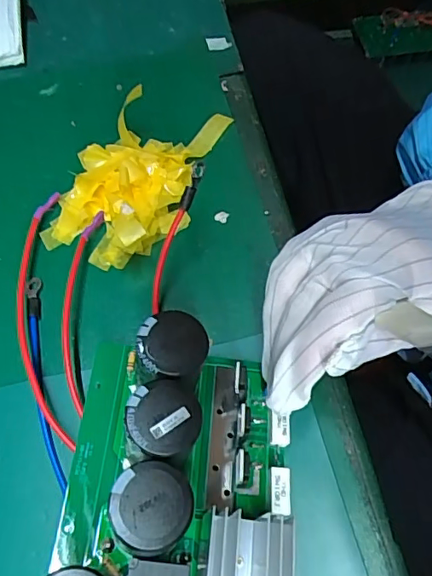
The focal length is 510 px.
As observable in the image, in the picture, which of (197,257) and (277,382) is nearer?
(277,382)

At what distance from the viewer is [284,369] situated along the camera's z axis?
0.243 meters

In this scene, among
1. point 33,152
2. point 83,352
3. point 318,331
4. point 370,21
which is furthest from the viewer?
point 370,21

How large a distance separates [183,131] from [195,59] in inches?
2.94

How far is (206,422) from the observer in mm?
279

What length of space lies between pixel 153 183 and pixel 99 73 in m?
0.121

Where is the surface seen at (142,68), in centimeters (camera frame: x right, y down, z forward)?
(-5.7, -17.1, 39.2)

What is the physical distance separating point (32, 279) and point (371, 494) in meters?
0.239

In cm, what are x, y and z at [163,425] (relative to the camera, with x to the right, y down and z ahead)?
(-2.3, 6.0, 21.9)

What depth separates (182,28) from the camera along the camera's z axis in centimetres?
41.5

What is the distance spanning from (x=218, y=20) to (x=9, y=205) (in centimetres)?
22.6

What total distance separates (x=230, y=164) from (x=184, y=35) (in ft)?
0.436

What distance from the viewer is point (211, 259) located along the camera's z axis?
0.337 meters

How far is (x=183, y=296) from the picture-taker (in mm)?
324

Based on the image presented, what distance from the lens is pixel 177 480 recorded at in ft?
0.685

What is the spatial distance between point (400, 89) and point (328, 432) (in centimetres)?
97.6

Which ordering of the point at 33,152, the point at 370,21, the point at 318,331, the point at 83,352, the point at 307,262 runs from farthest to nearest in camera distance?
the point at 370,21 → the point at 33,152 → the point at 83,352 → the point at 307,262 → the point at 318,331

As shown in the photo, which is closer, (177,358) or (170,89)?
(177,358)

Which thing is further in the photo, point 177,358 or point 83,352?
point 83,352

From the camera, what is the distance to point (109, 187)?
1.089 feet

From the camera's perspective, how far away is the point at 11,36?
381 millimetres

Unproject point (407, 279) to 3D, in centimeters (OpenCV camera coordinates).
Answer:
(8.7, -0.4, 23.0)

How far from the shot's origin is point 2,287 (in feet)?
1.067
